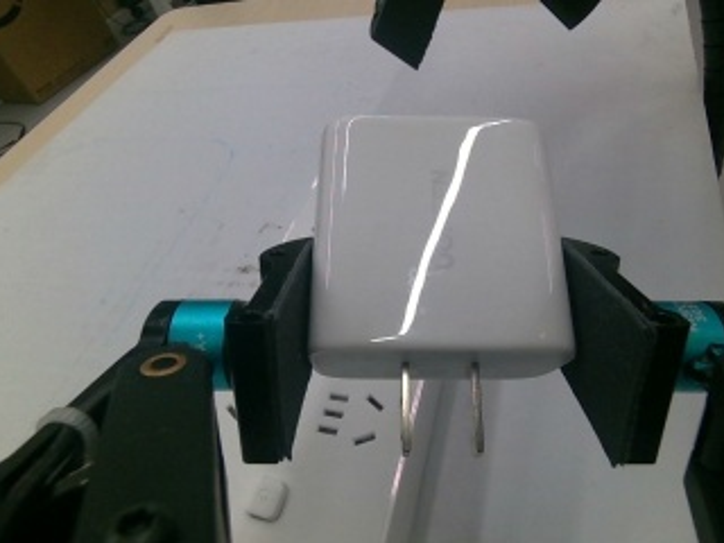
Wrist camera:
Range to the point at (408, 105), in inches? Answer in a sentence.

The distance between the lens and the point at (408, 105) is 13.8 in.

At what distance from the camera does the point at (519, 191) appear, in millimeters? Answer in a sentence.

The depth of the point at (519, 191) is 84 mm.

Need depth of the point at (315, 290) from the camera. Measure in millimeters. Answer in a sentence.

From the viewpoint of this photo, the point at (315, 290) is 80 mm away.

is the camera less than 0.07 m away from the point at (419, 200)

No

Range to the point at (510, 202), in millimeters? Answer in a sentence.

The point at (510, 202) appears at a camera distance of 83 mm.

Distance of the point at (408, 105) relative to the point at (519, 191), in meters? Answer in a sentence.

From the point at (519, 191) to the point at (408, 105) it is 0.288 m.

